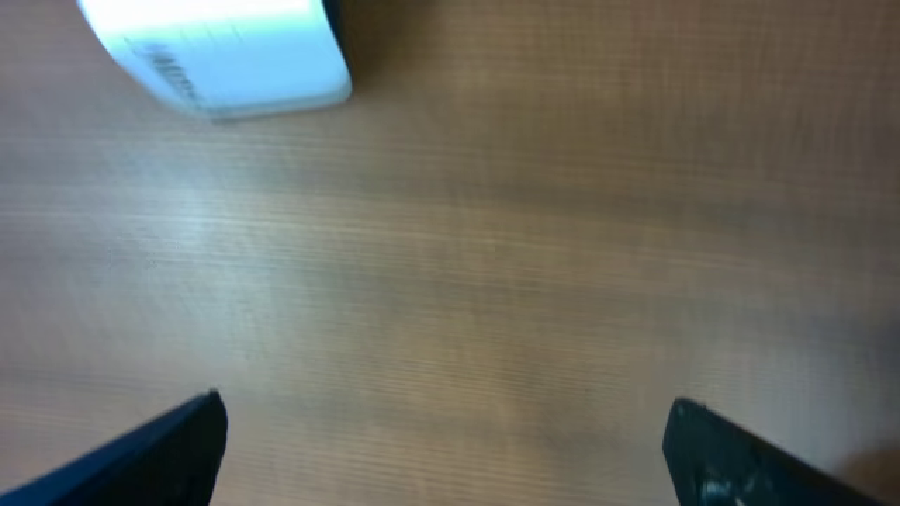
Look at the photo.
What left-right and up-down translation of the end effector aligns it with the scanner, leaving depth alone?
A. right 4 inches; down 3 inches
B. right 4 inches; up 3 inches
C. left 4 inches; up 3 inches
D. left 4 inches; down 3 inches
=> C
